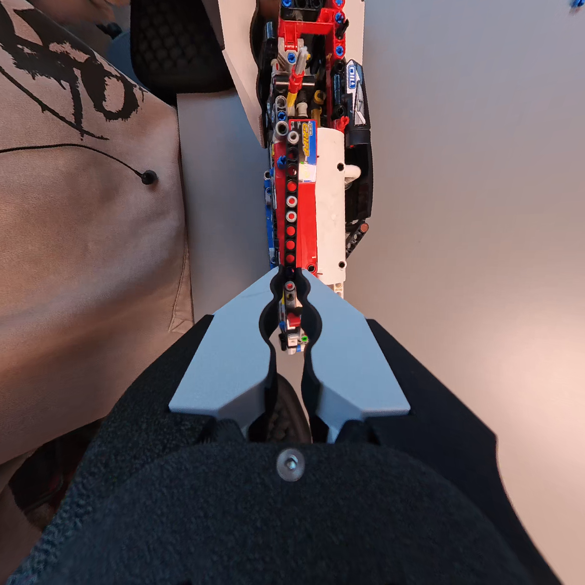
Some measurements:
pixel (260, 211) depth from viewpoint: 28 cm
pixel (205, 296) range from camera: 33 cm
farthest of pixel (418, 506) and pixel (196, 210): Pixel (196, 210)
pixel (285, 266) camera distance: 15 cm
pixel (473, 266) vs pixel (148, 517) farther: Pixel (473, 266)
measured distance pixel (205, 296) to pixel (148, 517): 30 cm
